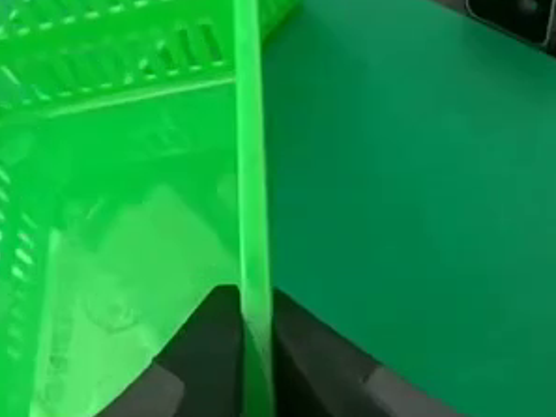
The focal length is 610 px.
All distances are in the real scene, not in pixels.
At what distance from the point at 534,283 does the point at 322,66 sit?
0.498 ft

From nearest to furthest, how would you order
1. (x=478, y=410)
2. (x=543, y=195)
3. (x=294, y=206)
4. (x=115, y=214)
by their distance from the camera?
(x=115, y=214) < (x=478, y=410) < (x=543, y=195) < (x=294, y=206)

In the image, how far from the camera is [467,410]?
0.240 m

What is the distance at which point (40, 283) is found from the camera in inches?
7.43

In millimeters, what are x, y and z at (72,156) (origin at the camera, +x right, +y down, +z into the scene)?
(-73, -19, 207)

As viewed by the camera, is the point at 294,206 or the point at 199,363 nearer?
the point at 199,363

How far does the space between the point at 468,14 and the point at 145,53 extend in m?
0.179

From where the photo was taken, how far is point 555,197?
0.264 meters

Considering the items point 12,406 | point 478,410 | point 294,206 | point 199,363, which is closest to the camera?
point 199,363

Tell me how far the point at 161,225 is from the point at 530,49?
0.200 metres

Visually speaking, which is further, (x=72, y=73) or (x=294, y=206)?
(x=294, y=206)

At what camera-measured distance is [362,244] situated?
0.281 metres

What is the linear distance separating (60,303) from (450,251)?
163 mm

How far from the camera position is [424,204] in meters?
0.280

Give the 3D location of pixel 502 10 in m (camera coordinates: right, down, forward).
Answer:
(0.099, -0.089, 0.288)

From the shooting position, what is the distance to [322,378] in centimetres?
7.2

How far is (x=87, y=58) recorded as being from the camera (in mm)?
202

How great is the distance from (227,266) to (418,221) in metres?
0.125

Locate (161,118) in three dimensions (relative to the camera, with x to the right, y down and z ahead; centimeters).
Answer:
(-4.0, -3.1, 20.6)

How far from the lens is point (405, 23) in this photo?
324mm

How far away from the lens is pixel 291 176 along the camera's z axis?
1.008ft

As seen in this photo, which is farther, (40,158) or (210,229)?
(40,158)

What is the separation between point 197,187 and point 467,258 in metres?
0.129
